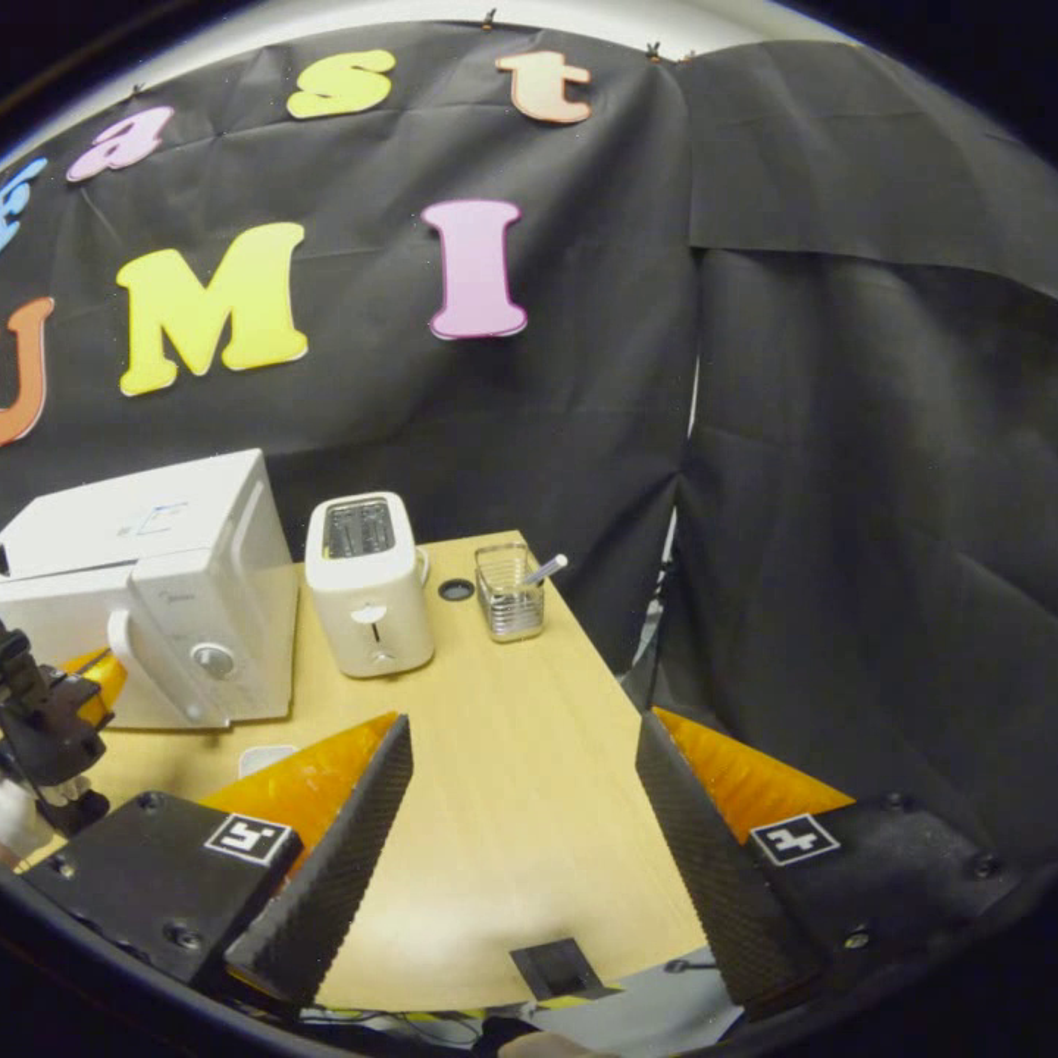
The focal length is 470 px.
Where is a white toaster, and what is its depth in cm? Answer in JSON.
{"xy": [365, 589], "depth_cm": 48.4}
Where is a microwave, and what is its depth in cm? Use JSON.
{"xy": [153, 589], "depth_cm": 32.6}
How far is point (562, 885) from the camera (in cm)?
30.8
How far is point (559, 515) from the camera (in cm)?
98.4
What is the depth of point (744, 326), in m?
0.689
